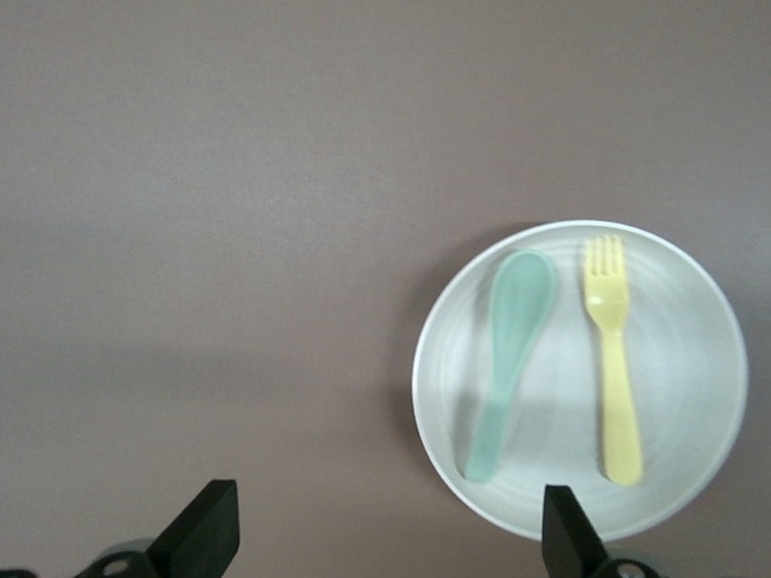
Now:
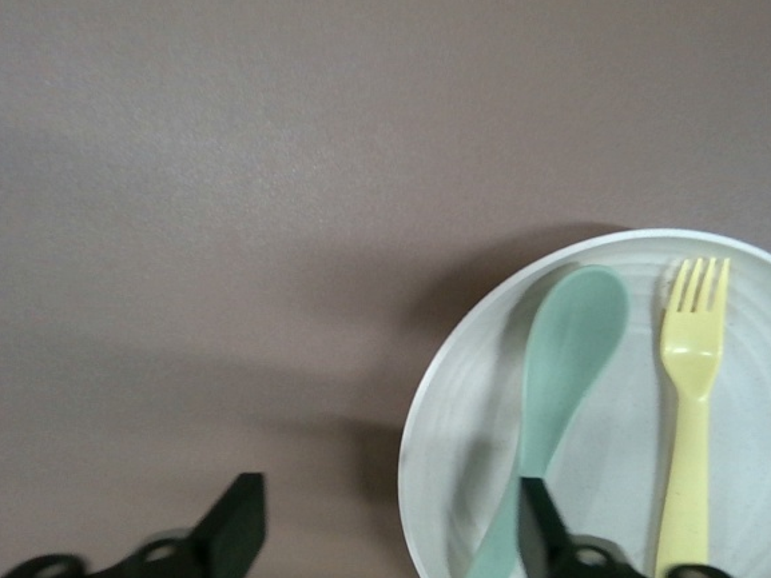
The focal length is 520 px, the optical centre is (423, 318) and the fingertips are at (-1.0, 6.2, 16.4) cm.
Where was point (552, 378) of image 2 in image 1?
[511, 329]
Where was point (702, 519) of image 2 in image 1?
[631, 420]
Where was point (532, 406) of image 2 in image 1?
[500, 349]
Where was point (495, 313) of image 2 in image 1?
[464, 288]
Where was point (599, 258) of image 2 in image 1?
[532, 244]
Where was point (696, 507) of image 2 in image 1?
[626, 411]
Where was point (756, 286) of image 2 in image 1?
[644, 252]
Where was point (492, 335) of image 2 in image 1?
[468, 303]
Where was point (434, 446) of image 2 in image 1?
[438, 384]
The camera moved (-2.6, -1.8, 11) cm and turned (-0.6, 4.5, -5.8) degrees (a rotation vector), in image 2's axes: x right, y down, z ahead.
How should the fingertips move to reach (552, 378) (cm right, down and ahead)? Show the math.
In image 1: (511, 329)
Lens distortion: small
Without the rotation = (511, 329) rotated by (0.6, -4.5, 5.8) degrees = (468, 330)
Disparity in x = 468 - 552 = -84 px
Pixels from centre = 468 - 423 = 45 px
Depth = (focal length * move right - pixels from centre * move ahead) / disparity = (520 * (-2.6) - 45 * 11) / (-84) = (-1352 - 495) / (-84) = -1847 / (-84) = 22.0 cm
Right of the camera = (x - centre x) * depth / focal length = (552 - 423) * 22.0 / 520 = 5.5 cm
Down from the camera = (y - centre y) * depth / focal length = (378 - 318) * 22.0 / 520 = 2.5 cm
Offset = (right, down, depth) - fingertips = (5.5, 2.5, 22.0) - (-1.0, 6.2, 16.4) = (6.5, -3.7, 5.6) cm
Between the fingers? no
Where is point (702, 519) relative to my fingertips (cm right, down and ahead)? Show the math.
In image 1: (631, 420)
Lens distortion: small
Without the rotation = (631, 420) rotated by (0.6, -4.5, 5.8) degrees = (574, 430)
Disparity in x = 574 - 702 = -128 px
Pixels from centre = 574 - 423 = 151 px
Depth = (focal length * move right - pixels from centre * move ahead) / disparity = (520 * (-2.6) - 151 * 11) / (-128) = (-1352 - 1661) / (-128) = -3013 / (-128) = 23.5 cm
Right of the camera = (x - centre x) * depth / focal length = (702 - 423) * 23.5 / 520 = 12.6 cm
Down from the camera = (y - centre y) * depth / focal length = (519 - 318) * 23.5 / 520 = 9.1 cm
Offset = (right, down, depth) - fingertips = (12.6, 9.1, 23.5) - (-1.0, 6.2, 16.4) = (13.6, 2.9, 7.1) cm
Between the fingers? no
